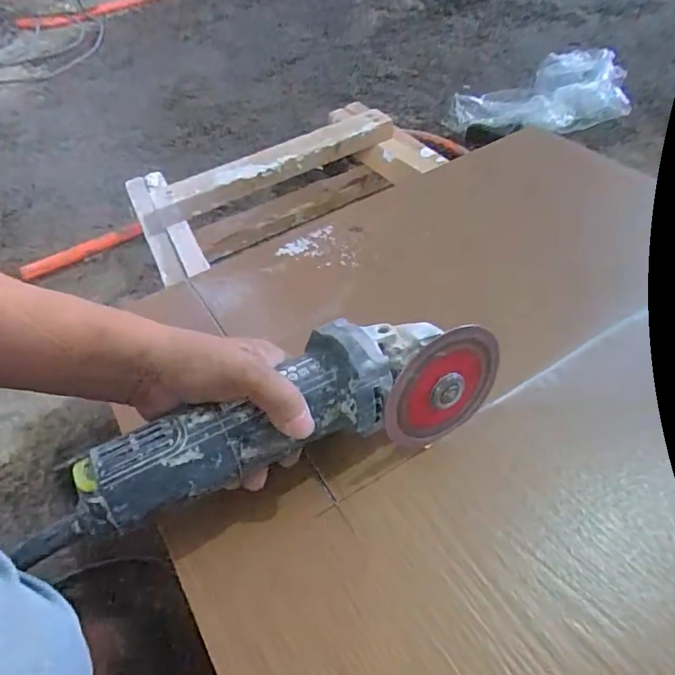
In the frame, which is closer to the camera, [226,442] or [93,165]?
[226,442]

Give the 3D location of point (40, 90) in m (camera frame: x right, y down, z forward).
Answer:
(-0.641, -0.533, 1.144)

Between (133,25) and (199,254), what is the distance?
95.3 cm

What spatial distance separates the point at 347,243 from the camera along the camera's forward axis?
55.3 centimetres

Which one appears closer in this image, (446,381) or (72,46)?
(446,381)

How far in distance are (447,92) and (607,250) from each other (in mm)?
497

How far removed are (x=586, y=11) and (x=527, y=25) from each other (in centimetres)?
14.4

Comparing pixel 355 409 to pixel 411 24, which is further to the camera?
pixel 411 24

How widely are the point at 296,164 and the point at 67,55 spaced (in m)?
0.850

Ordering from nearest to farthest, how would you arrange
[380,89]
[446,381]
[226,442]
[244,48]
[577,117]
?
[226,442] → [446,381] → [577,117] → [380,89] → [244,48]

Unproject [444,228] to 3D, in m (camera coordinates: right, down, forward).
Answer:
(0.141, -0.145, 0.701)

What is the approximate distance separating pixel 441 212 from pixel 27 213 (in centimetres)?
69.7

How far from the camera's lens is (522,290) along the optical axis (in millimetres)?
745

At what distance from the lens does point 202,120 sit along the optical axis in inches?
39.45

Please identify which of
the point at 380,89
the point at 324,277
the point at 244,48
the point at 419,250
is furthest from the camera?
the point at 244,48

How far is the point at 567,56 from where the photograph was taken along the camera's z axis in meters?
0.910

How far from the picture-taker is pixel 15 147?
1016 mm

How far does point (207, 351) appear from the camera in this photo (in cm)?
32.8

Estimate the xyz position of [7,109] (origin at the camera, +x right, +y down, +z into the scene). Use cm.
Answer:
(-69.2, -47.8, 111.1)

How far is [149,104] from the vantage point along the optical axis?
41.74 inches

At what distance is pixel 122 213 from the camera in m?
0.859

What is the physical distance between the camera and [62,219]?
0.884 meters

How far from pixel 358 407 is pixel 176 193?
46.1 cm
